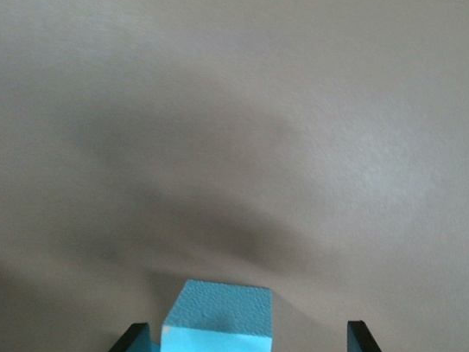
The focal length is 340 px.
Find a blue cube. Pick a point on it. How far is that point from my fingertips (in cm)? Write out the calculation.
Where the fingertips would meet: at (249, 325), depth ≈ 16.4 cm
Blue cube: at (218, 348), depth ≈ 18.0 cm
Ahead = object depth − fingertip depth = 18.0 − 16.4 = 1.6 cm
Right of the fingertips ≈ -1.8 cm
Down from the fingertips ≈ 1.9 cm
Total distance = √(ahead² + right² + down²) = √(1.6² + (-1.8)² + 1.9²) = 3.1 cm
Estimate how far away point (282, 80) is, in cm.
20.8
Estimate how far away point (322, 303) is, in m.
0.235
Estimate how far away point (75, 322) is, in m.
0.237
